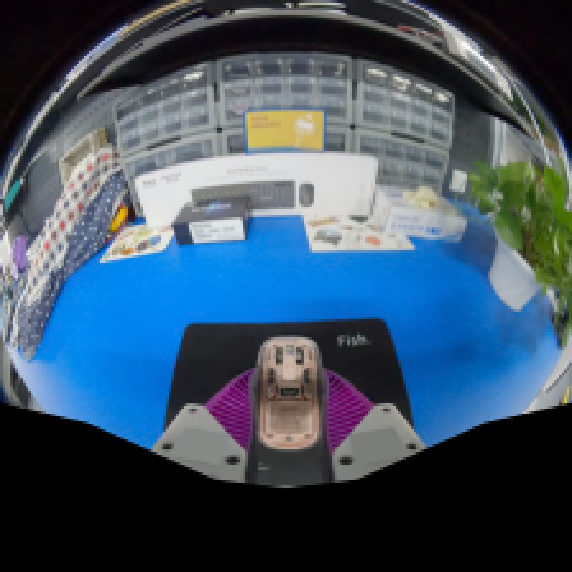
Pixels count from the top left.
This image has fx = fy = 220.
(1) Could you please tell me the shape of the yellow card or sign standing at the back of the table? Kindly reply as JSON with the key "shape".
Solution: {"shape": "rectangular"}
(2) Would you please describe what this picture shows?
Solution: A gripper is positioned over a dark mat on a blue tabletop, with boxes, printed cards, patterned fabric, a leafy green plant and clear-fronted storage drawers around it.
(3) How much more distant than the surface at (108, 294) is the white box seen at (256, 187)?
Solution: Around 10.7 cm, I think.
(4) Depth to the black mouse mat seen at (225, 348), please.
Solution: I'd estimate 25.0 cm.
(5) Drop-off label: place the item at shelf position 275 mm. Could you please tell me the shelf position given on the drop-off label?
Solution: The shelf position given is 275 mm.
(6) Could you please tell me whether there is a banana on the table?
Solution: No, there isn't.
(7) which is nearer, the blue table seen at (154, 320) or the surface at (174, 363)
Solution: The surface at (174, 363) is closer to the camera.
